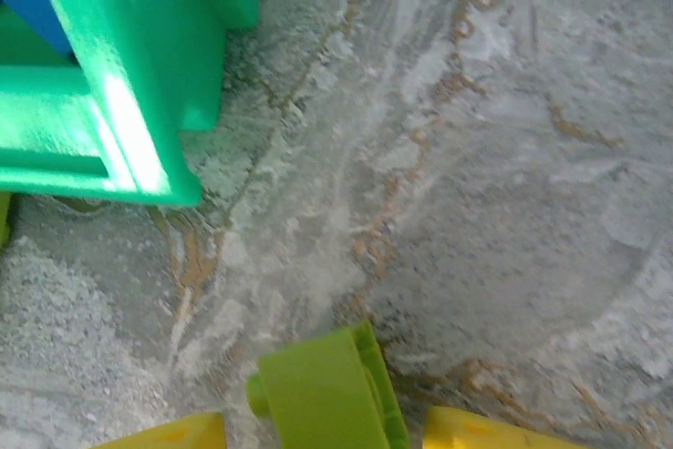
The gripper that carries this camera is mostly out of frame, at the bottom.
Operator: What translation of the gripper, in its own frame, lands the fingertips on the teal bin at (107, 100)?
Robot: 0.037 m left, then 0.066 m up, then 0.009 m forward
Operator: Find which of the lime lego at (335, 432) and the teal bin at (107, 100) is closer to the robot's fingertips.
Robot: The lime lego
